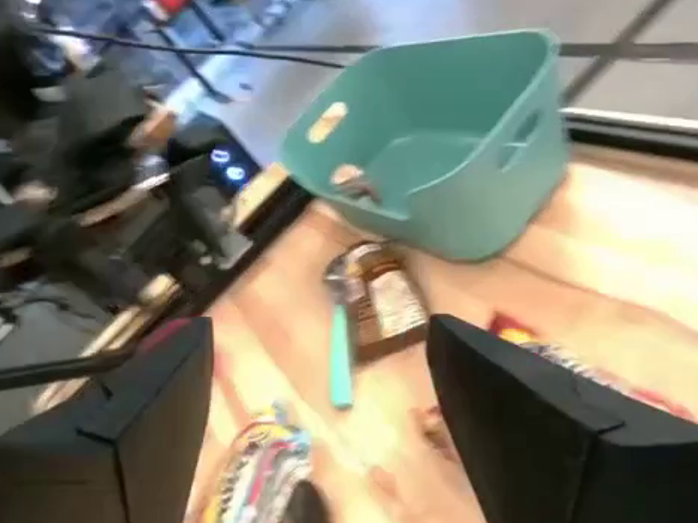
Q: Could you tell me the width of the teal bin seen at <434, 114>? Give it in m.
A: Looks like 0.278 m.
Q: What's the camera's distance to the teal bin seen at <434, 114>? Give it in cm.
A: The camera is 59.5 cm from the teal bin seen at <434, 114>.
